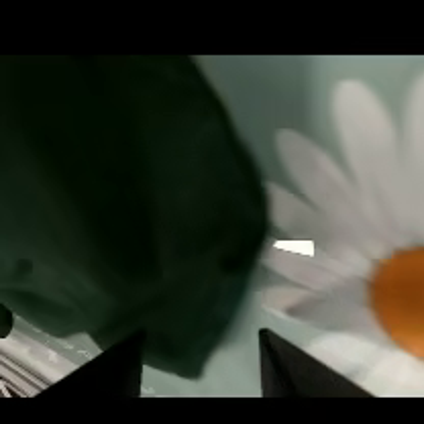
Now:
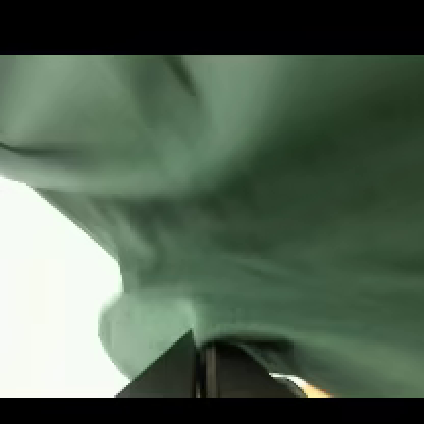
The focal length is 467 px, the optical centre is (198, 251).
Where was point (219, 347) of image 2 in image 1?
on the gripper
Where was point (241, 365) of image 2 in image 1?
on the gripper
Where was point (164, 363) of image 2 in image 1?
on the gripper
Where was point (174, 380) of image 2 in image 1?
on the gripper
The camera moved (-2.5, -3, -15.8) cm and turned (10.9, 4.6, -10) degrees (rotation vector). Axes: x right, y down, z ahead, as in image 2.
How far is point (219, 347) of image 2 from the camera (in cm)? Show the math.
Same point in image 1: it moves with the camera, so can't triangulate
Depth ≈ 17.2 cm
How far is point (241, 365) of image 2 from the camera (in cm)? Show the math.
Same point in image 1: it moves with the camera, so can't triangulate
Depth ≈ 15.2 cm
